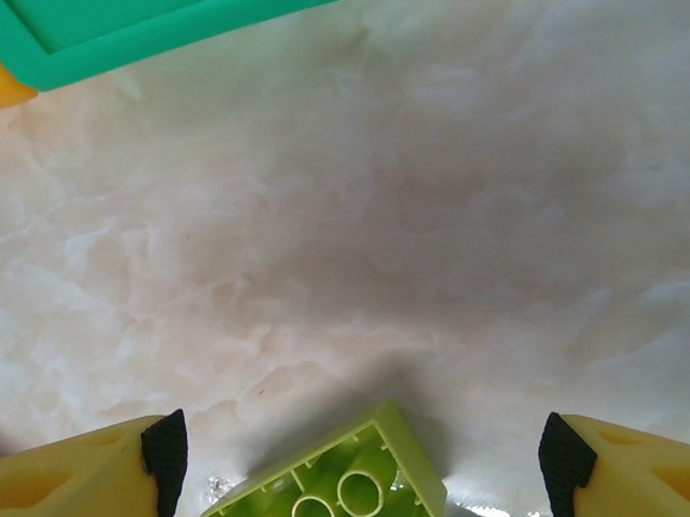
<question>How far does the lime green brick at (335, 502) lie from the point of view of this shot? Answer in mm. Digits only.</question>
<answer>128</answer>
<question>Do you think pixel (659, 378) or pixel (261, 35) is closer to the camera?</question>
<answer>pixel (659, 378)</answer>
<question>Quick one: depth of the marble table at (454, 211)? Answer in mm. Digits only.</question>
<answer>138</answer>
